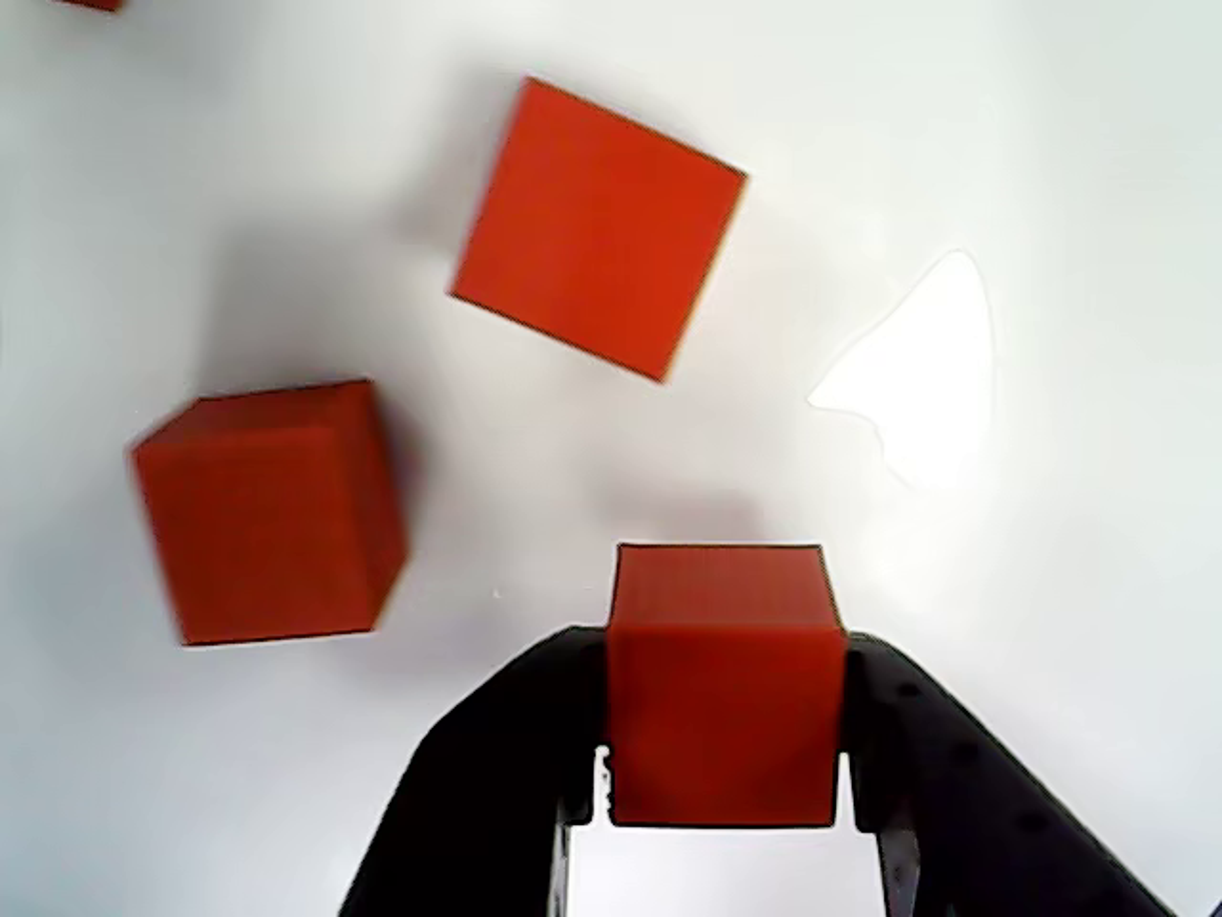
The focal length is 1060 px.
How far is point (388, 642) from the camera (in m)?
0.12
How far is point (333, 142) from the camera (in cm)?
10.3
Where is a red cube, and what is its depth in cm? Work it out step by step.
Position in the image: (728, 644)
Edges: (608, 686), (841, 686)
Size in the image = 841 - 608 = 233 px
Real size: about 2.1 cm
Distance from the camera = focal length * real size / size in the image = 1060 * 2.1 / 233 = 9.6 cm
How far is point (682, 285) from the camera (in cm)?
9.0
